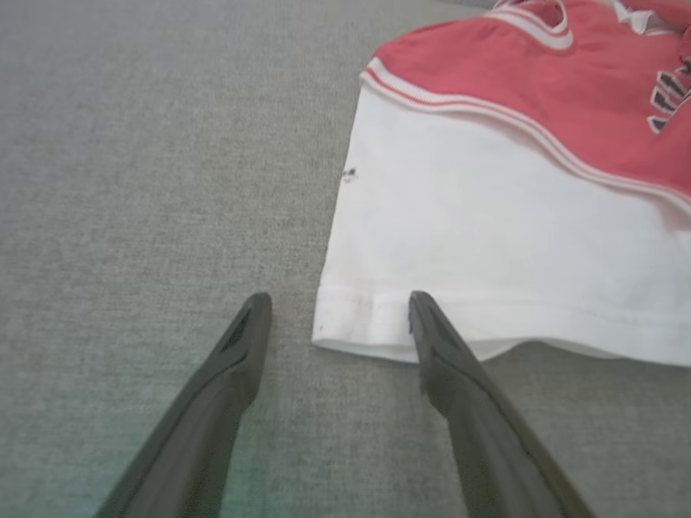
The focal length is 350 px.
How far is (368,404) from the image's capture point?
0.315 feet

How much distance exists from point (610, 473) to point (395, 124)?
142 millimetres

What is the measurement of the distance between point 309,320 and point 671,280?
0.387 feet

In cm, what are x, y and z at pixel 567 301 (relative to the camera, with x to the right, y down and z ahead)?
(6.8, 1.3, 10.8)

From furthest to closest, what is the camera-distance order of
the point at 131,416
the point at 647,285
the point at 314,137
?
the point at 314,137 → the point at 647,285 → the point at 131,416

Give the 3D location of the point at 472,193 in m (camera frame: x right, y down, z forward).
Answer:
(0.047, -0.024, 0.132)

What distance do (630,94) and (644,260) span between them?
0.413ft

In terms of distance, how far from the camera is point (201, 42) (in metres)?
0.184

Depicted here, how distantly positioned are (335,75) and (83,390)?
166 mm

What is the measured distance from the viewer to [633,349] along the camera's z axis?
10.3 centimetres

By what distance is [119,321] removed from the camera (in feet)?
0.324

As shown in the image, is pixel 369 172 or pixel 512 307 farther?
pixel 369 172

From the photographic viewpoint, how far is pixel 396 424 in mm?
95

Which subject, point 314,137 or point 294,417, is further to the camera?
point 314,137

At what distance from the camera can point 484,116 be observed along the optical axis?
0.511 feet

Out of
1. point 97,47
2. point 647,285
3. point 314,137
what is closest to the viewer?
point 647,285

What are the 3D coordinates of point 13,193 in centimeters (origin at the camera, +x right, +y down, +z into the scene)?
(-11.5, -2.3, 11.7)

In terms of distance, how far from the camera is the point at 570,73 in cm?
18.7

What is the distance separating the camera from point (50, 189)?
0.392ft

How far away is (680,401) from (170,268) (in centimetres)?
16.8

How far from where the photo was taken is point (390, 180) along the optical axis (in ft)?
0.442

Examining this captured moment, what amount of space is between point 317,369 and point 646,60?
0.937ft

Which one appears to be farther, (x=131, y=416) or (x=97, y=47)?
(x=97, y=47)
